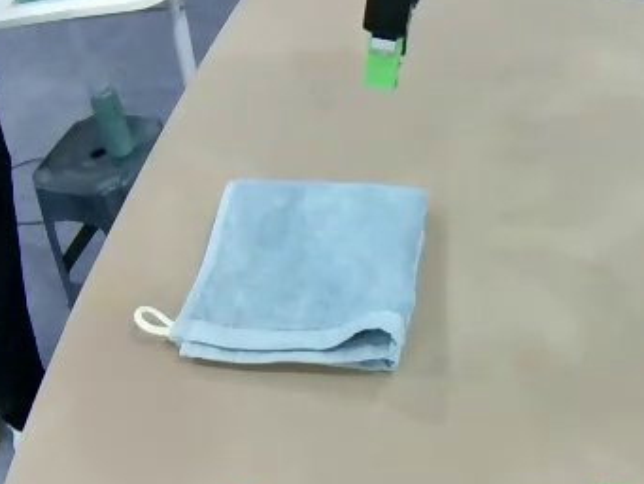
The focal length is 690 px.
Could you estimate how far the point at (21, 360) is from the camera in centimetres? Approximately 115.0 cm
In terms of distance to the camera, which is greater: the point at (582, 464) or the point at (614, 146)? The point at (614, 146)
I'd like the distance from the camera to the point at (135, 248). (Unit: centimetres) Approximately 57.8 cm
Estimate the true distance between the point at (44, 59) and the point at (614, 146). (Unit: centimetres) Approximately 265.8 cm
